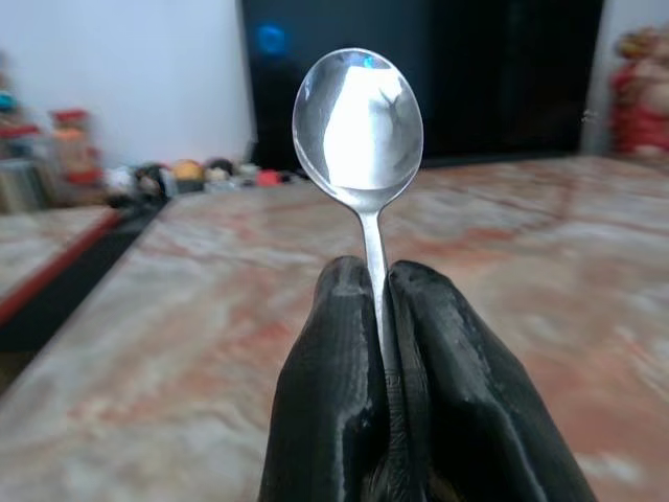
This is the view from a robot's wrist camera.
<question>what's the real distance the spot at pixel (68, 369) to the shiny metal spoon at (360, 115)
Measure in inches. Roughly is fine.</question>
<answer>12 inches</answer>
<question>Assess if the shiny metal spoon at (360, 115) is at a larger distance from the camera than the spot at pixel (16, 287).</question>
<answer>no</answer>
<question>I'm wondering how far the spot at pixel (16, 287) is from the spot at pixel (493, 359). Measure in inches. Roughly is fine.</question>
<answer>22 inches</answer>
